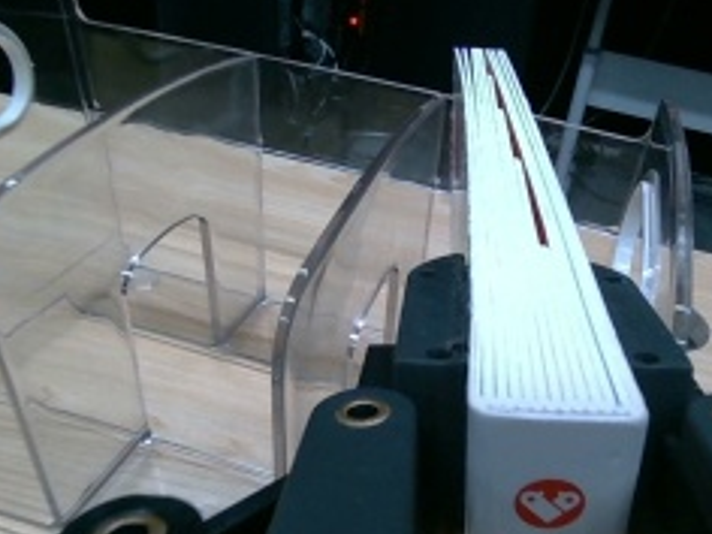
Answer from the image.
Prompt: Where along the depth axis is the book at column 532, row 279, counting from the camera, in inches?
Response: It's 3.6in away.

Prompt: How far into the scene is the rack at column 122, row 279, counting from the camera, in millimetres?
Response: Roughly 230mm.

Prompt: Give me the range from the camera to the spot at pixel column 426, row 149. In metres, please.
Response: 0.235m, roughly.

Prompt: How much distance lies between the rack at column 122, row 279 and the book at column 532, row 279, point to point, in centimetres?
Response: Roughly 17.2cm.

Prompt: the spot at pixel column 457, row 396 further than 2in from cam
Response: yes

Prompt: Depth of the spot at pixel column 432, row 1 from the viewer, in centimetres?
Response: 175.3cm, roughly.

